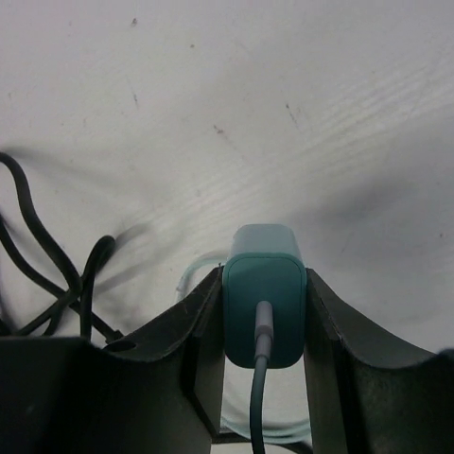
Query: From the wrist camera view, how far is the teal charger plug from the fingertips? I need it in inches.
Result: The Euclidean distance from the gripper fingertips to the teal charger plug is 1.1 in.
